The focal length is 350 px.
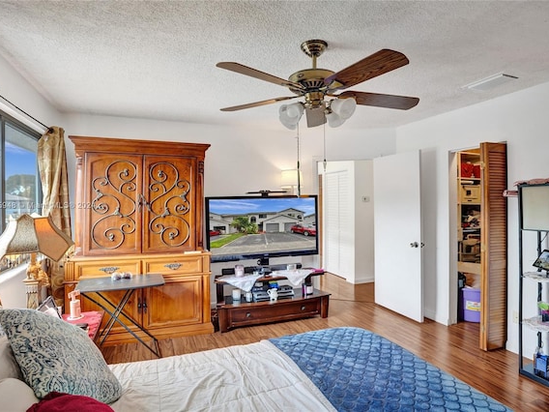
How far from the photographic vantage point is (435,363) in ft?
9.57

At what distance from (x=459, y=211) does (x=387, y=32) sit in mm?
2974

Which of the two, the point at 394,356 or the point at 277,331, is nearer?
the point at 394,356

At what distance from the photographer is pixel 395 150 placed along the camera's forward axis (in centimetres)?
473

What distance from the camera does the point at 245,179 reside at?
451 cm

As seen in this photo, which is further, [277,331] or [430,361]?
[277,331]

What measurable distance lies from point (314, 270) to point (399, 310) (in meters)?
1.13

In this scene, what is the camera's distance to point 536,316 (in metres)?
2.79

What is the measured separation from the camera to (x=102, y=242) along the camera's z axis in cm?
345

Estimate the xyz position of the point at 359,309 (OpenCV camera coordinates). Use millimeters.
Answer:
(1086, 1321, 4476)

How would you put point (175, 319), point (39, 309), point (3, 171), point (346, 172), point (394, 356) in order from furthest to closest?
point (346, 172) → point (175, 319) → point (3, 171) → point (39, 309) → point (394, 356)

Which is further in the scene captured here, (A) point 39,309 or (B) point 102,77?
(B) point 102,77

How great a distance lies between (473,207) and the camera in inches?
185

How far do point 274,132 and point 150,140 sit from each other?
164cm

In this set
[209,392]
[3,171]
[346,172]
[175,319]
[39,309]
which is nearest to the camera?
[209,392]

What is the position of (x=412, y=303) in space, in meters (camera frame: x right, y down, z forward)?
(1.58, 1.12, 4.00)

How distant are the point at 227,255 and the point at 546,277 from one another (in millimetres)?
2994

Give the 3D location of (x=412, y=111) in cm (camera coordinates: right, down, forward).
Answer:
(152, -104, 383)

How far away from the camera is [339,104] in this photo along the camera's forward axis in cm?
192

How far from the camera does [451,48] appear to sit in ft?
7.37

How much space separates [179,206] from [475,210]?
12.6ft

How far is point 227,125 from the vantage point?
439 centimetres

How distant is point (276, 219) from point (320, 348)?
2.45 m
